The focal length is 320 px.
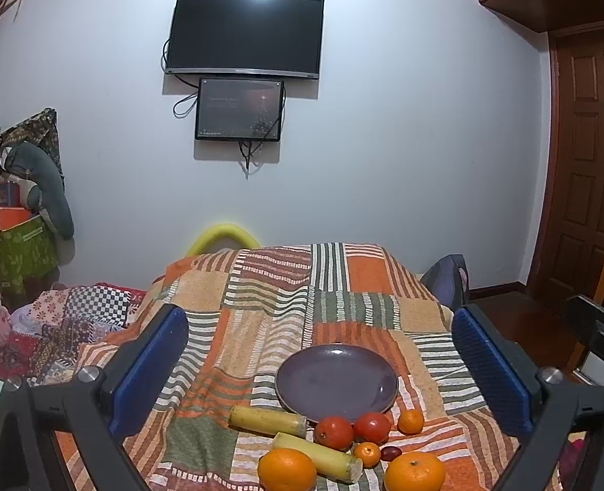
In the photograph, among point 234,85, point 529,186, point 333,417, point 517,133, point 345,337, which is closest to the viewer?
point 333,417

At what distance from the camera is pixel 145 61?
4.030 feet

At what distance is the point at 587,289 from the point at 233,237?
7.301ft

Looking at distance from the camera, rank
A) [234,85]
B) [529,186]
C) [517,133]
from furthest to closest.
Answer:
[529,186] > [517,133] > [234,85]

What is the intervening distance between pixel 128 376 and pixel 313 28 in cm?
160.1

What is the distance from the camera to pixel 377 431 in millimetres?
349

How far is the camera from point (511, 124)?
167.1 cm

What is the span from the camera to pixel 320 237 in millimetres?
1665

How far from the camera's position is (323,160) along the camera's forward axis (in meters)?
1.544

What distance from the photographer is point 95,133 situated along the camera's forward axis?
128.6 cm

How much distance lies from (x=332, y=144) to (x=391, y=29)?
0.746 m

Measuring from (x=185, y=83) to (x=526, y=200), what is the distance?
2.326 meters

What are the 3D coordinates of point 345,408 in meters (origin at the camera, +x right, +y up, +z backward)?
(0.061, -0.248, -0.432)

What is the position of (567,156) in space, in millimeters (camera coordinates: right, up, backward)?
(1815, 568, -1545)

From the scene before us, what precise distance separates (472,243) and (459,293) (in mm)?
486

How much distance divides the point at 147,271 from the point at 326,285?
116.1 centimetres

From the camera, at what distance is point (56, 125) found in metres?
1.216

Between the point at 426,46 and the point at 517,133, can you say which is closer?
the point at 426,46

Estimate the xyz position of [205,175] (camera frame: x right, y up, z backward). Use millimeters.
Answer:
(-474, 332, -1464)

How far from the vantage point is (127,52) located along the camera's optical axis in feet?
3.908

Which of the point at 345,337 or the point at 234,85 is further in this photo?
the point at 234,85

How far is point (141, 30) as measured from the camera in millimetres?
1167

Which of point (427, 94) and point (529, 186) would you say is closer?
point (427, 94)
